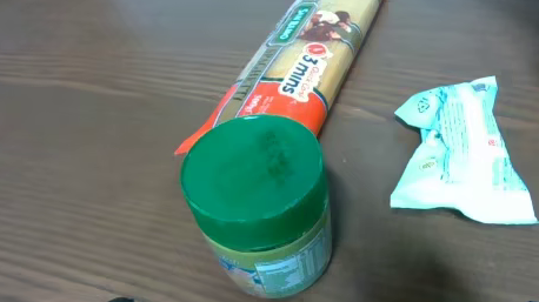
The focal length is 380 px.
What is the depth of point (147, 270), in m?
0.234
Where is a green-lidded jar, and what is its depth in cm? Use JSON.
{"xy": [253, 169], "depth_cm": 17.1}
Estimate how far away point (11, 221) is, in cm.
26.3
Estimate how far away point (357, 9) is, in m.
0.368
